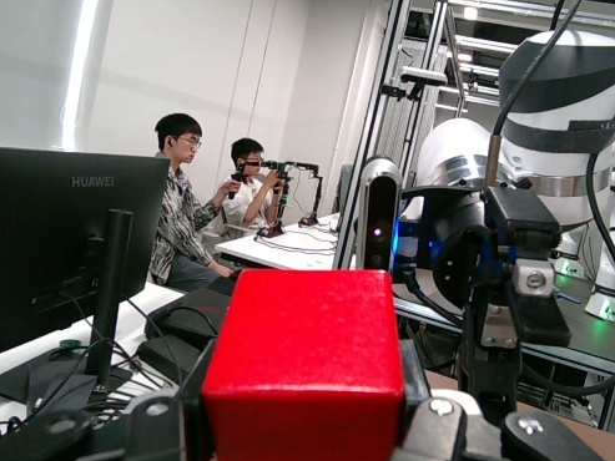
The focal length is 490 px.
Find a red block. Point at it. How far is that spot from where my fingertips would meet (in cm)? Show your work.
Where the fingertips would meet: pixel (311, 365), depth ≈ 16.4 cm
Red block: pixel (303, 388), depth ≈ 11.6 cm
Ahead = object depth - fingertip depth = 11.6 - 16.4 = -4.8 cm
Right of the fingertips ≈ 0.1 cm
Down from the fingertips ≈ -1.3 cm
Distance = √(ahead² + right² + down²) = √((-4.8)² + 0.1² + (-1.3)²) = 5.0 cm
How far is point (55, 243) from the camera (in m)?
0.811
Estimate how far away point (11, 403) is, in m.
0.796
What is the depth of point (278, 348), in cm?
12.6
